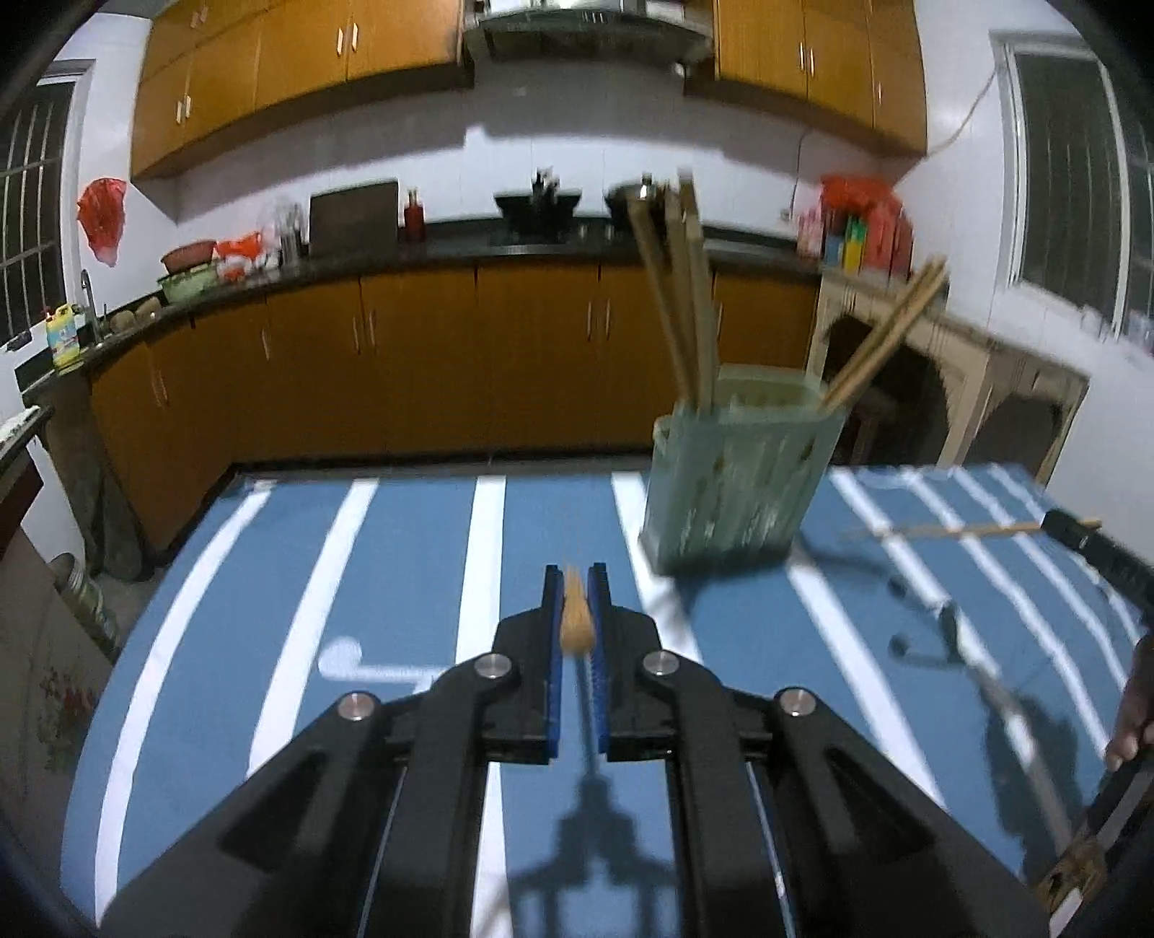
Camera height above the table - 25.2 centimeters.
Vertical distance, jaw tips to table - 15.2 centimeters.
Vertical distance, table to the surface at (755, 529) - 4.1 centimeters.
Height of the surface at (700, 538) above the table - 3.8 centimeters.
